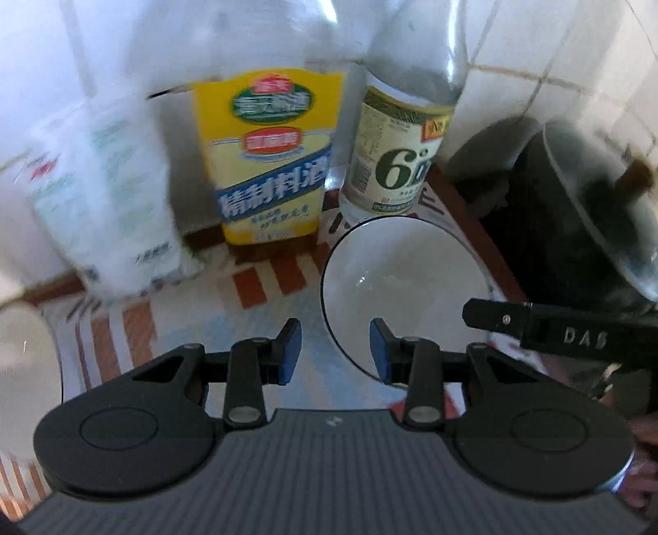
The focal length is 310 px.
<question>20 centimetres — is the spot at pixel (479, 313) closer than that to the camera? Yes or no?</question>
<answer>Yes.</answer>
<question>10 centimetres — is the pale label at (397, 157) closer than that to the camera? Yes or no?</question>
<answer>No.</answer>
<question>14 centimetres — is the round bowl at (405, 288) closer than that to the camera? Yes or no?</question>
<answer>No.</answer>
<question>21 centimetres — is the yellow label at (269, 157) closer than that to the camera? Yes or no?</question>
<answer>Yes.</answer>
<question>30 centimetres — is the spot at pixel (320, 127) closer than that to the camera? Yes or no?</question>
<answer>Yes.</answer>
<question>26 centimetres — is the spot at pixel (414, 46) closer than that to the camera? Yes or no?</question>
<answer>Yes.</answer>
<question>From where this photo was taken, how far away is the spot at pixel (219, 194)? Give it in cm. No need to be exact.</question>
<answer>Roughly 17 centimetres.</answer>
